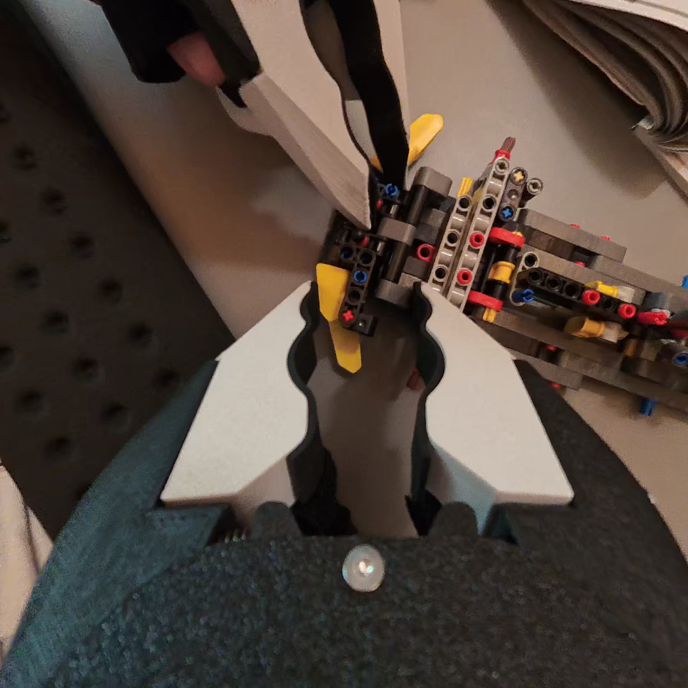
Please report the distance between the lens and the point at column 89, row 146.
15.5 centimeters
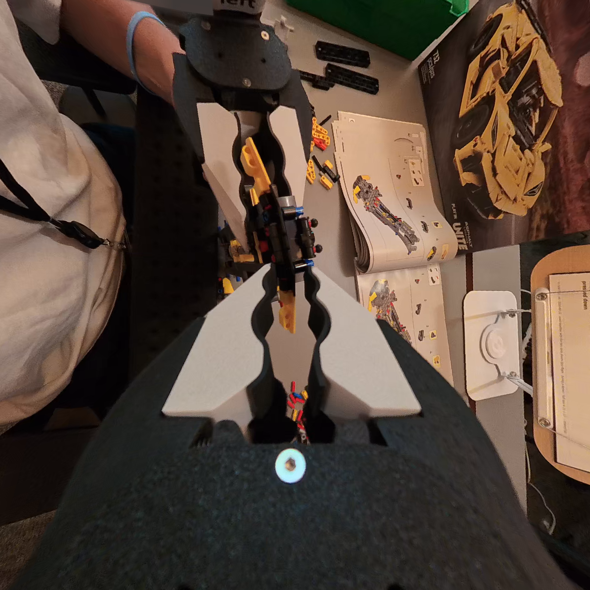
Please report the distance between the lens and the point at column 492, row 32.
37.5 centimeters
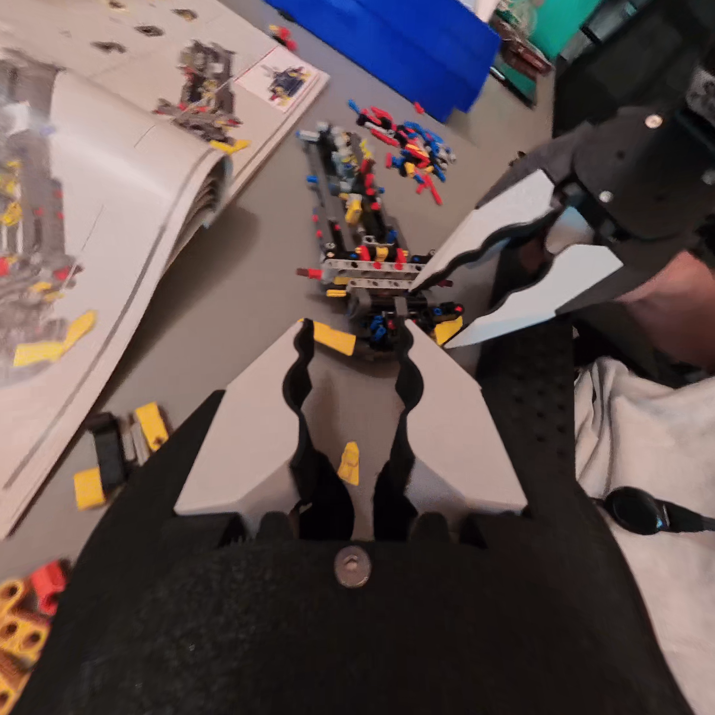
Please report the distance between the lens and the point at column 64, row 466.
12.8 centimeters
